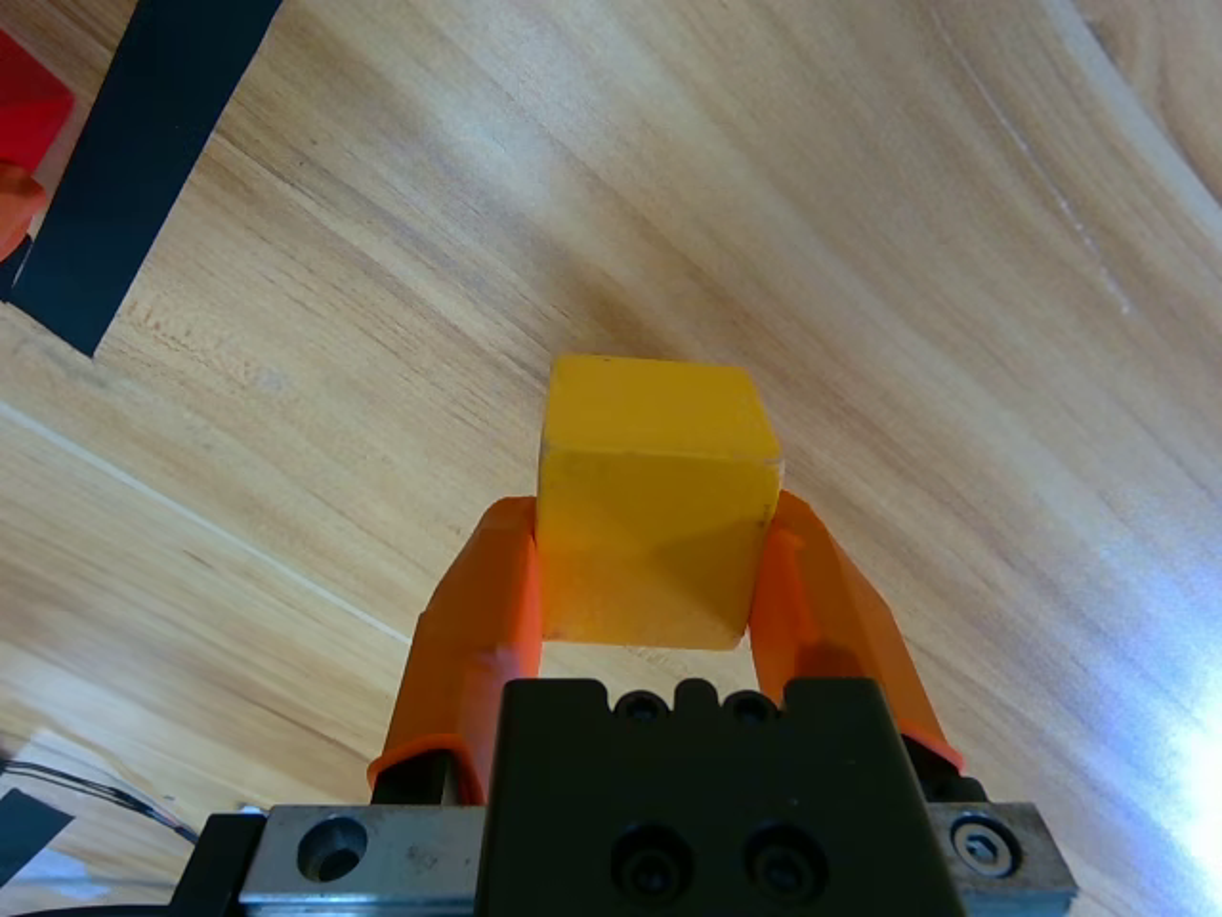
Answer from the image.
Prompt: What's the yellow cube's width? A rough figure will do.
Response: Around 38 mm.

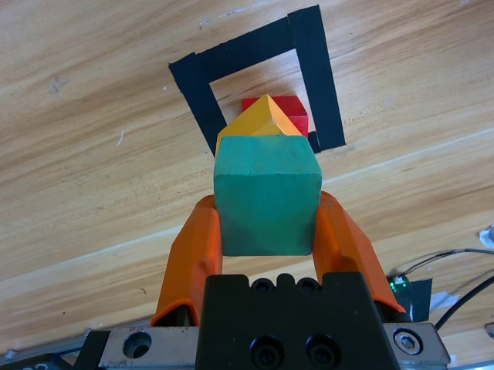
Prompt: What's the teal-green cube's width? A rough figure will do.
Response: Around 40 mm.

